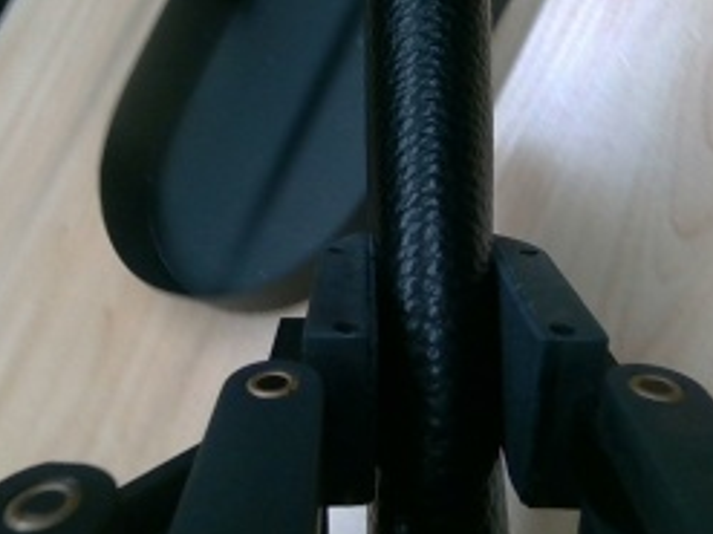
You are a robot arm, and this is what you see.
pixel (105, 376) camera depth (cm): 29.7
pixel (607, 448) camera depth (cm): 7.0
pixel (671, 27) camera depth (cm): 21.1
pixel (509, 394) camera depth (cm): 8.8
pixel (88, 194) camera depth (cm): 34.0
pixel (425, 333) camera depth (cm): 9.1
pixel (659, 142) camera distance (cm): 20.3
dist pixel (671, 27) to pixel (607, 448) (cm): 19.2
